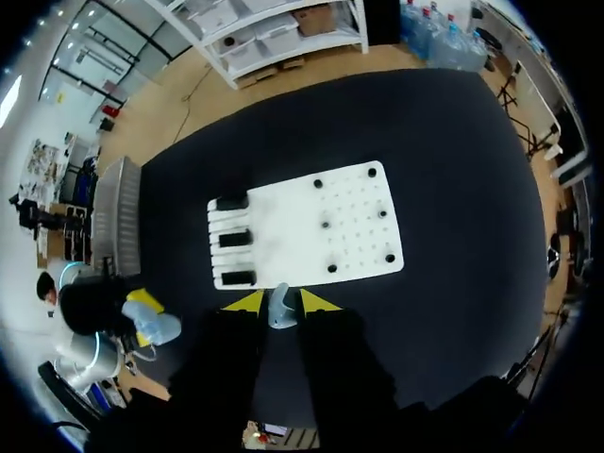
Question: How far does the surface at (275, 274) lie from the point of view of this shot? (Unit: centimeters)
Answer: ~28.8 cm.

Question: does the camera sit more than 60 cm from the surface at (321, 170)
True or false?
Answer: False.

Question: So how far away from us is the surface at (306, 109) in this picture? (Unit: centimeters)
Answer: ~31.3 cm.

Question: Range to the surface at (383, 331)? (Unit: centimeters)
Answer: ~23.3 cm.

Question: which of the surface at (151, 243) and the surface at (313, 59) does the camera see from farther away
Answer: The surface at (313, 59).

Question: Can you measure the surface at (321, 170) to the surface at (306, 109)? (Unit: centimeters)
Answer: ~12.3 cm.

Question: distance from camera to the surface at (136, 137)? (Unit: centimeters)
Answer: ~186.6 cm.

